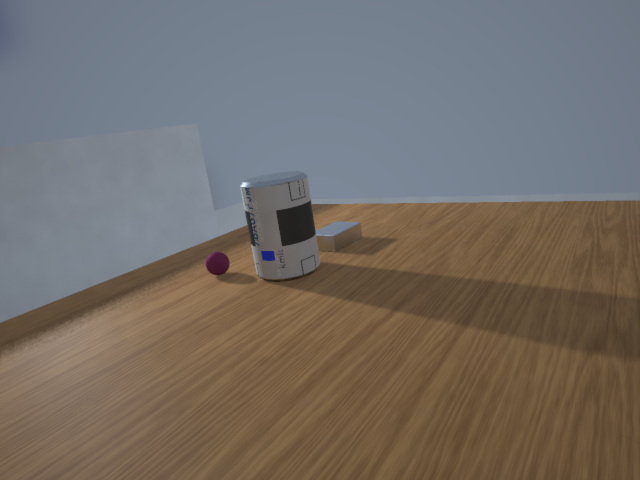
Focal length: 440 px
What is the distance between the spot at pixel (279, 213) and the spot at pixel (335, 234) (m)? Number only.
0.117
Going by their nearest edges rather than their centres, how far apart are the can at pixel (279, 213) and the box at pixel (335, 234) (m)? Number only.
0.034
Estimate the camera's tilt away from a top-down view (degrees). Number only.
75
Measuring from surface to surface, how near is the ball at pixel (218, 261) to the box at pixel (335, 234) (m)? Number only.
0.107
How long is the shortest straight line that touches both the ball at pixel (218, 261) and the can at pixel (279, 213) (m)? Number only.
0.038
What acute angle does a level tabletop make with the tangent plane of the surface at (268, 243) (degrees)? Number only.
90
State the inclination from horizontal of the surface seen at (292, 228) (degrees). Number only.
90
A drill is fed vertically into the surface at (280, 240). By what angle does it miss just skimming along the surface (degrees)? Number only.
0
